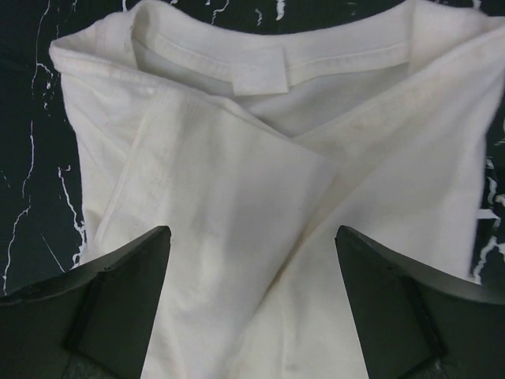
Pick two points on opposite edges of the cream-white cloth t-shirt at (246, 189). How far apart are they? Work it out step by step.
Actual size ≈ 22.1 cm
Edge pixels: (83, 189), (481, 189)
Size in the image = 481 - 83 = 398 px
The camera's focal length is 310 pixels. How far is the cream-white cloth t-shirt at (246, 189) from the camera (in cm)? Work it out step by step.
Depth = focal length × actual size / size in the image = 310 × 22.1 / 398 = 17.2 cm
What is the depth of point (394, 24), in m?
0.153
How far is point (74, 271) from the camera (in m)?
0.092
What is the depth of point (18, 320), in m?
0.055
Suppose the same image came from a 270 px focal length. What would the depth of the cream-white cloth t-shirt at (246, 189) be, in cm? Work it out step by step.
Depth = focal length × actual size / size in the image = 270 × 22.1 / 398 = 15.0 cm
